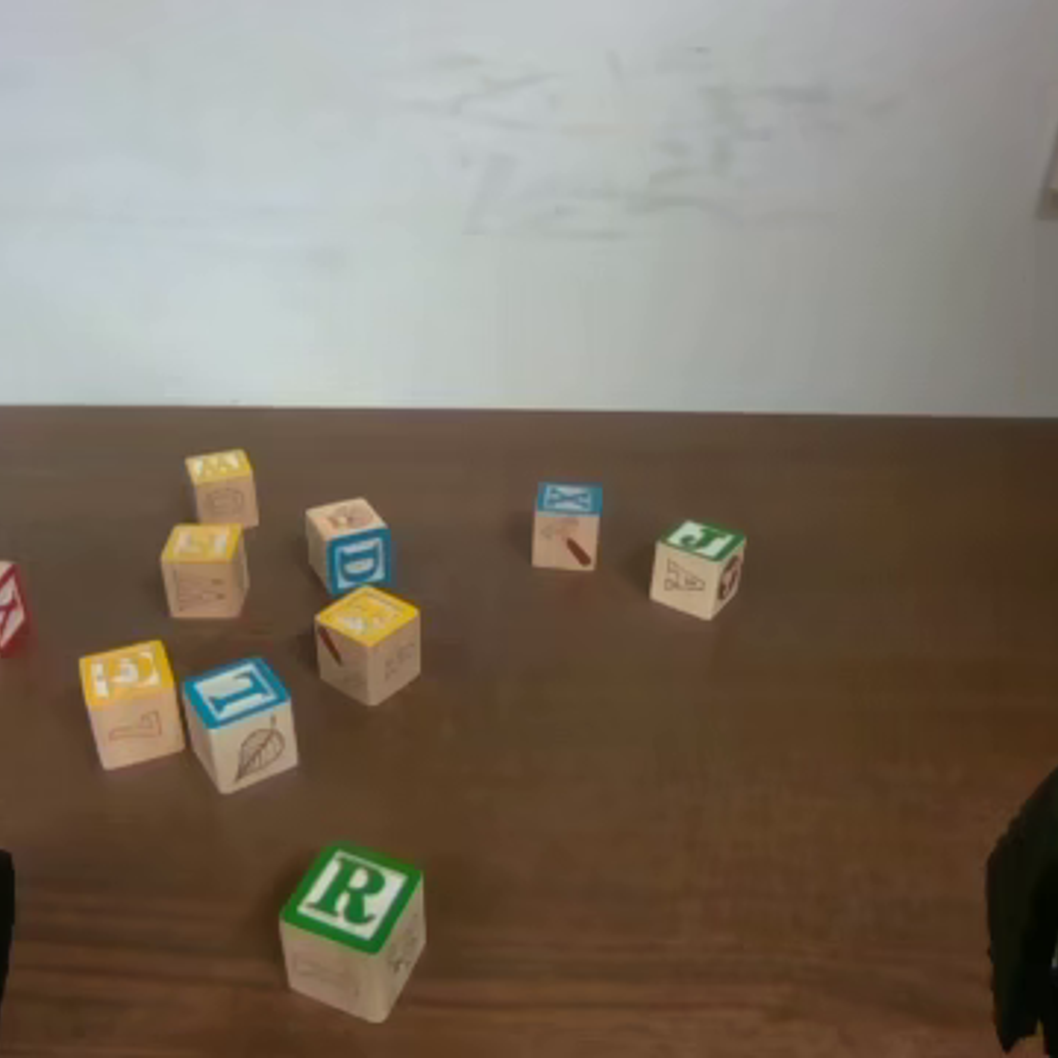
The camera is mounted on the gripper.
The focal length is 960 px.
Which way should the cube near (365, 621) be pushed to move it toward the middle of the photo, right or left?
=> Right.
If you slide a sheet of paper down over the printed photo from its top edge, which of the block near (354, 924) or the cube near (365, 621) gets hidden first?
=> The cube.
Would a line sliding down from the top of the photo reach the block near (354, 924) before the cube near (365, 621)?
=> No.
